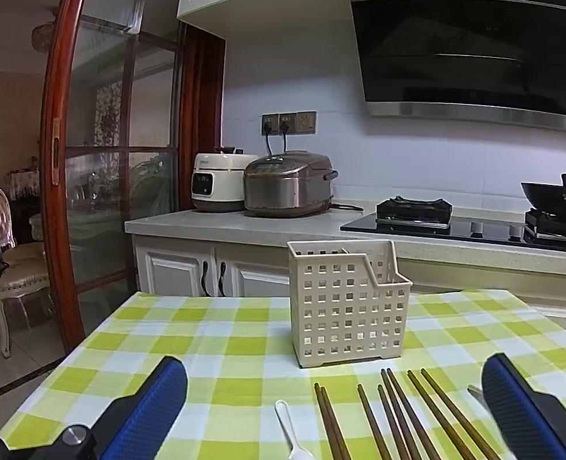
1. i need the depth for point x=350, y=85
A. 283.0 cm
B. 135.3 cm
B
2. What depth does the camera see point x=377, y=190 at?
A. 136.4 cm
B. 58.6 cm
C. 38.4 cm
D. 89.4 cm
A
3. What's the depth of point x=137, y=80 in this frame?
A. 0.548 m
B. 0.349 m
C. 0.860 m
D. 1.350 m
D
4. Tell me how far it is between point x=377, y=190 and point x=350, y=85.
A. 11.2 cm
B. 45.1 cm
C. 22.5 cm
B
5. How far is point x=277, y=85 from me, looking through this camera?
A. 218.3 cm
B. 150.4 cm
B
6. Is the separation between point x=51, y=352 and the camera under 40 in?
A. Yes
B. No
B
